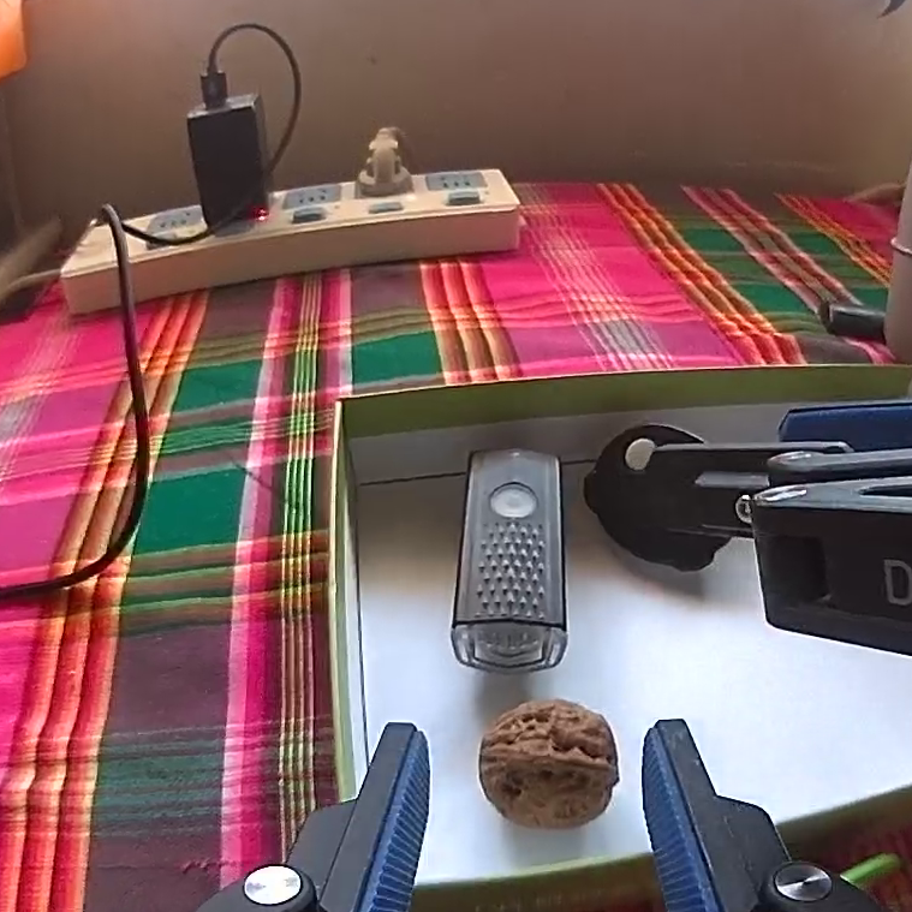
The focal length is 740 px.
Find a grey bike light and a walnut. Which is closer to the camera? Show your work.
Grey bike light: at (506, 567), depth ≈ 18.2 cm
Walnut: at (544, 774), depth ≈ 14.5 cm
Depths: 14.5 < 18.2
Closer: walnut
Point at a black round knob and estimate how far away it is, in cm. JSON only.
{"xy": [635, 498], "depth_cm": 21.0}
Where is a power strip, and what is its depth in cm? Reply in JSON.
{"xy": [294, 239], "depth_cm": 34.1}
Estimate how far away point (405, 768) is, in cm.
10.9
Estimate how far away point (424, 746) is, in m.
0.119
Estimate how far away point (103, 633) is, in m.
0.191
